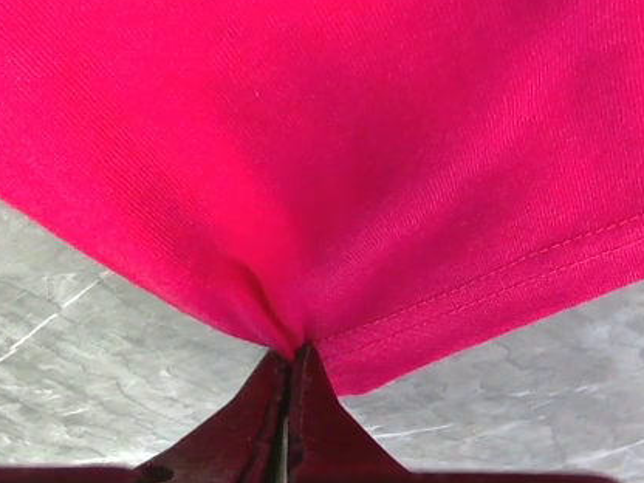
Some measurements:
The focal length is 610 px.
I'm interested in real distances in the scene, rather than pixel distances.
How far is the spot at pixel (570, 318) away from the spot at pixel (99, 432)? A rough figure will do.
13 centimetres
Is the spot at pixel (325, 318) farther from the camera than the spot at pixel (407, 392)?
nope
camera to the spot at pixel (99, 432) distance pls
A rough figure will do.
16 centimetres
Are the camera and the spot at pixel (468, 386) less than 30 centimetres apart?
yep
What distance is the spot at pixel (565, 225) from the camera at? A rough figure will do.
13 centimetres
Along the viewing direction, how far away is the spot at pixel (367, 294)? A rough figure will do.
14 centimetres
